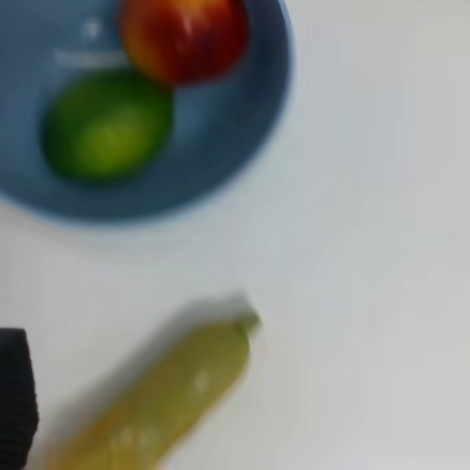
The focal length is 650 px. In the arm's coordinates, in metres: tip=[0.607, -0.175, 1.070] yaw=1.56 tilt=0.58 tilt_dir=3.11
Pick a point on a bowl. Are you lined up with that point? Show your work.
Bowl: pixel (28, 24)
Spot straight below the gripper: (263, 346)
Gap right in the picture: about -0.146 m
Gap up in the picture: about 0.197 m
Picture right, in the arm's axes = (cos(yaw), sin(yaw)) = (cos(1.56), sin(1.56)) = (0.011, 1.000)
Picture up, in the arm's axes = (-sin(yaw), cos(yaw)) = (-1.000, 0.011)
Move = gap right * picture right + gap up * picture up = -0.146 * (0.011, 1.000) + 0.197 * (-1.000, 0.011) = (-0.199, -0.144) m
Goal = tip + move = (0.607, -0.175) + (-0.199, -0.144) = (0.408, -0.319) m
Distance to move = sqrt((-0.199)^2 + (-0.144)^2) = 0.246 m
Lined up (within 0.02 m)? 0.246 >= 0.02, so no
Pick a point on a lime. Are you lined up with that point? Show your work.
Lime: pixel (106, 127)
Spot straight below the gripper: (263, 346)
Gap right in the picture: about -0.094 m
Gap up in the picture: about 0.130 m
Picture right, in the arm's axes = (cos(yaw), sin(yaw)) = (cos(1.56), sin(1.56)) = (0.011, 1.000)
Picture up, in the arm's axes = (-sin(yaw), cos(yaw)) = (-1.000, 0.011)
Move = gap right * picture right + gap up * picture up = -0.094 * (0.011, 1.000) + 0.130 * (-1.000, 0.011) = (-0.131, -0.093) m
Goal = tip + move = (0.607, -0.175) + (-0.131, -0.093) = (0.476, -0.268) m
Distance to move = sqrt((-0.131)^2 + (-0.093)^2) = 0.161 m
Lined up (within 0.02 m)? 0.161 >= 0.02, so no
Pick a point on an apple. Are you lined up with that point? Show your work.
Apple: pixel (184, 14)
Spot straight below the gripper: (263, 346)
Gap right in the picture: about -0.048 m
Gap up in the picture: about 0.190 m
Picture right, in the arm's axes = (cos(yaw), sin(yaw)) = (cos(1.56), sin(1.56)) = (0.011, 1.000)
Picture up, in the arm's axes = (-sin(yaw), cos(yaw)) = (-1.000, 0.011)
Move = gap right * picture right + gap up * picture up = -0.048 * (0.011, 1.000) + 0.190 * (-1.000, 0.011) = (-0.191, -0.046) m
Goal = tip + move = (0.607, -0.175) + (-0.191, -0.046) = (0.416, -0.221) m
Distance to move = sqrt((-0.191)^2 + (-0.046)^2) = 0.196 m
Lined up (within 0.02 m)? 0.196 >= 0.02, so no
